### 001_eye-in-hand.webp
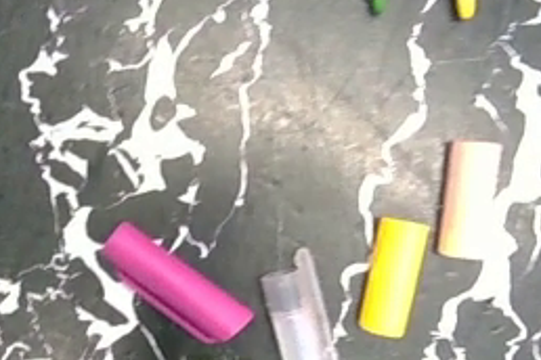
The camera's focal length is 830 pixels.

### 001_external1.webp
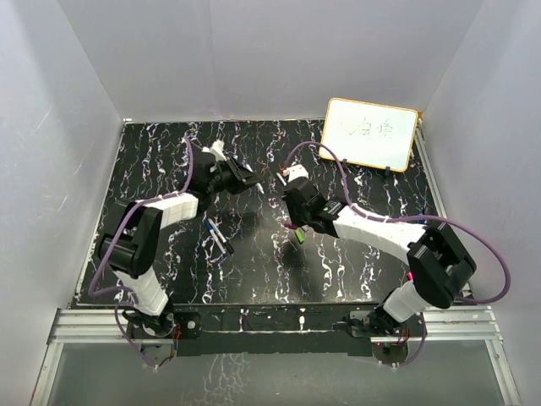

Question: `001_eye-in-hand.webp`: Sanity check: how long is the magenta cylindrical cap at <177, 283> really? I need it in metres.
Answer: My estimate is 0.041 m.

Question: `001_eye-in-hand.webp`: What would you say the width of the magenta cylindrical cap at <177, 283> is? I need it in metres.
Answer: I'd put it at 0.016 m.

